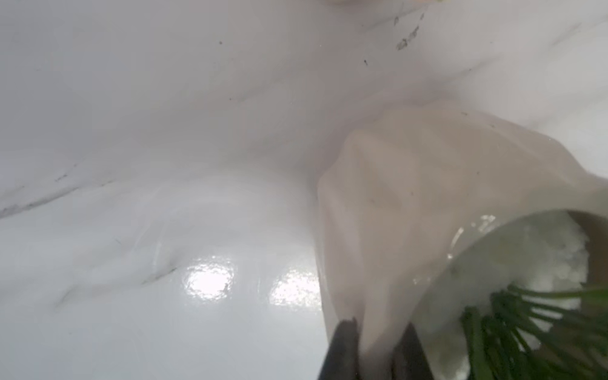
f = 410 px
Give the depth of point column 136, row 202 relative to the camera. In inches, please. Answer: 7.5
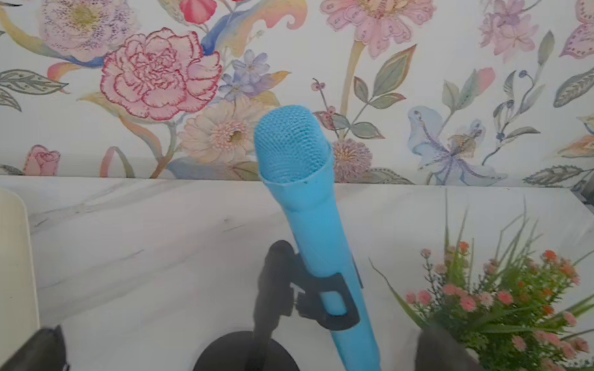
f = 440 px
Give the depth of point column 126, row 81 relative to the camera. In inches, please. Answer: 21.3
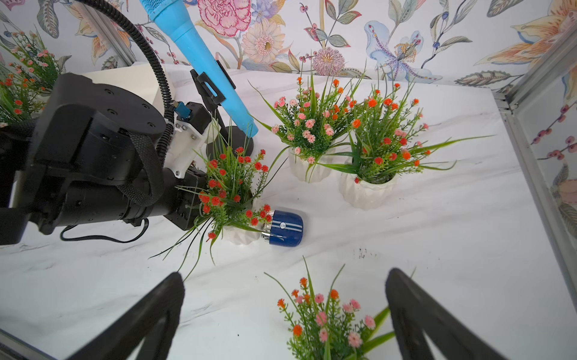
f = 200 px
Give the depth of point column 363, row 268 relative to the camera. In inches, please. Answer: 13.0
